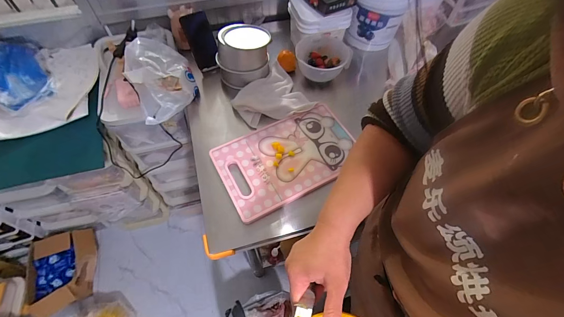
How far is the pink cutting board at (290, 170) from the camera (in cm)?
72.8
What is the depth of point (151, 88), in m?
0.773
